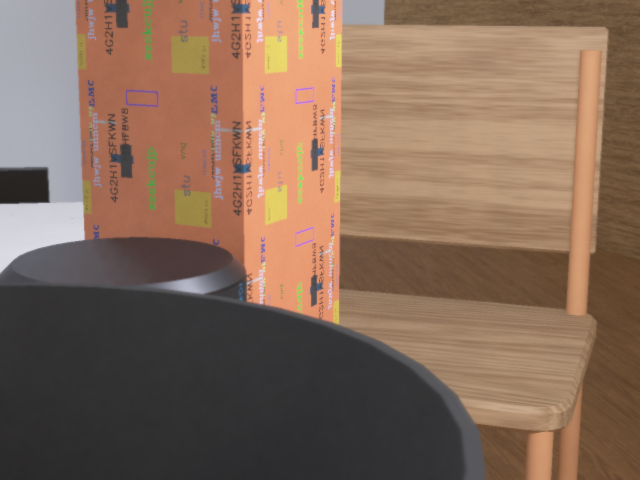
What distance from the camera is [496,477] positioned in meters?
2.073

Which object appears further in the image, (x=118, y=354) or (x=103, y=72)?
(x=103, y=72)

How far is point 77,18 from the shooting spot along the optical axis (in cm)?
37.4

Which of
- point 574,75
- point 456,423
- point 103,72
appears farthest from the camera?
point 574,75

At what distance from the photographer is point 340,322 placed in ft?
4.776

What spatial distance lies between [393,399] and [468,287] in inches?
130.87

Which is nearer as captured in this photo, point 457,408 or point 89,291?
point 457,408

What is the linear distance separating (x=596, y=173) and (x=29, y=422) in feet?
4.171

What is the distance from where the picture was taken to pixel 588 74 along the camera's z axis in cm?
143.1

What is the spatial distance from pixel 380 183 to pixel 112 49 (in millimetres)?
1205

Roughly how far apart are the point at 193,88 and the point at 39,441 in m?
0.129

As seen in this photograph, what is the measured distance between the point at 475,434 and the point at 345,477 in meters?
0.067

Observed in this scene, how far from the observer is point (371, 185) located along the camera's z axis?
5.146 ft

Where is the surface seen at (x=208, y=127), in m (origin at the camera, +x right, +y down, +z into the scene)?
(-0.037, -0.037, 0.356)

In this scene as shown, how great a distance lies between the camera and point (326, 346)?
0.243 meters

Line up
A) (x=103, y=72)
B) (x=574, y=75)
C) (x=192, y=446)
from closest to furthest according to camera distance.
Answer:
(x=192, y=446) < (x=103, y=72) < (x=574, y=75)

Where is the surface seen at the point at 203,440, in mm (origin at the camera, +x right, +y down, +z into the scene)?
(-29, 50, 272)

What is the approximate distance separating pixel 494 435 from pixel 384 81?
40.06 inches

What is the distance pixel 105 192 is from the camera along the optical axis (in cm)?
38.2

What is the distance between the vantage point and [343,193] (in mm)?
1584

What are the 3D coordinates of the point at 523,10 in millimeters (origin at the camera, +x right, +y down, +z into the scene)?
(824, -929, 4398)

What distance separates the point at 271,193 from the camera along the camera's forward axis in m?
0.370

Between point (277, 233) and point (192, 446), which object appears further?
point (277, 233)
